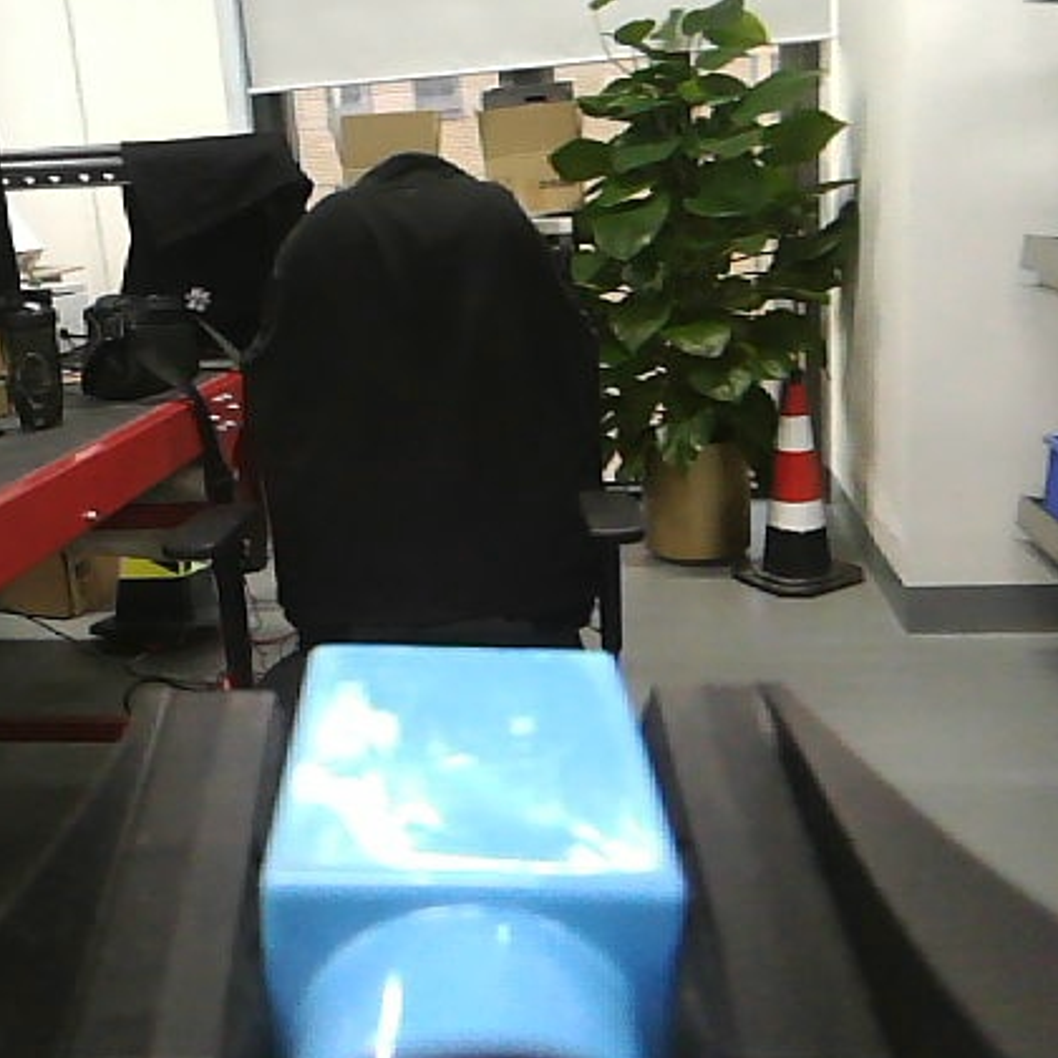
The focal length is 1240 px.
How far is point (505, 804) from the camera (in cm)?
8.7
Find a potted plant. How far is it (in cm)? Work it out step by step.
Pixel: (706, 255)
Edge pixels: (675, 11), (751, 460)
Size in pixels = √((751 − 675)² + (460 − 11)²) = 455 px
Physical size ≈ 119.1 cm
Distance from the camera = focal length × physical size ÷ size in pixels = 1240 × 119.1 ÷ 455 = 324.6 cm
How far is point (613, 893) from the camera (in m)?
0.08
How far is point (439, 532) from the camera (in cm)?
192.3
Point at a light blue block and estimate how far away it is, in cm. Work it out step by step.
Pixel: (477, 895)
Edge pixels: (265, 865), (678, 865)
Size in pixels = 678 − 265 = 413 px
Physical size ≈ 2.7 cm
Distance from the camera = focal length × physical size ÷ size in pixels = 1240 × 2.7 ÷ 413 = 8.1 cm
